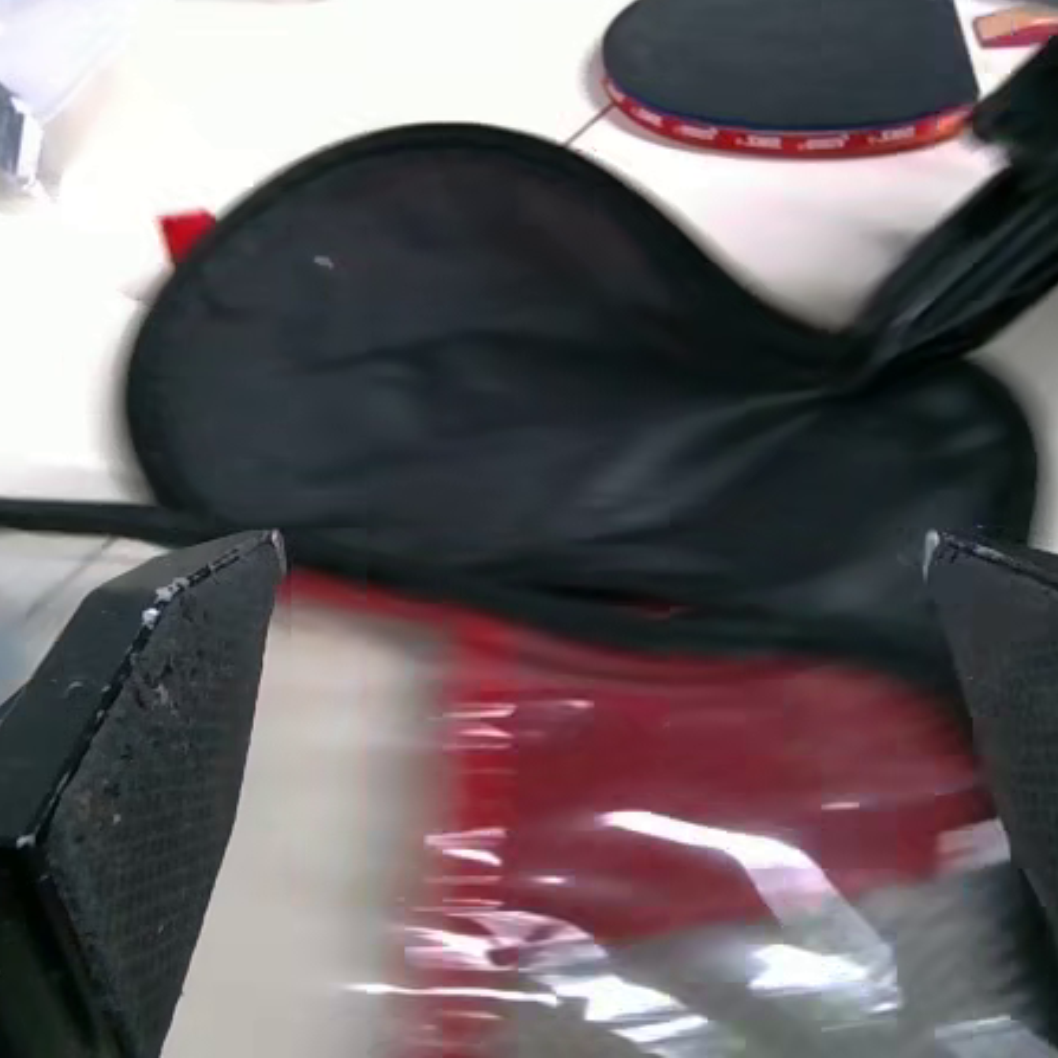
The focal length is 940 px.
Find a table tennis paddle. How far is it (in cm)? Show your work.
Position in the image: (794, 57)
Edges: (604, 60), (969, 60)
Apparent size = 969 - 604 = 365 px
Real size ≈ 14.2 cm
Depth = focal length × real size / apparent size = 940 × 14.2 / 365 = 36.6 cm
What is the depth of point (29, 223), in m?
0.36
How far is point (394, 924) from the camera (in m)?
0.18
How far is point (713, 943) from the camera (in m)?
0.18
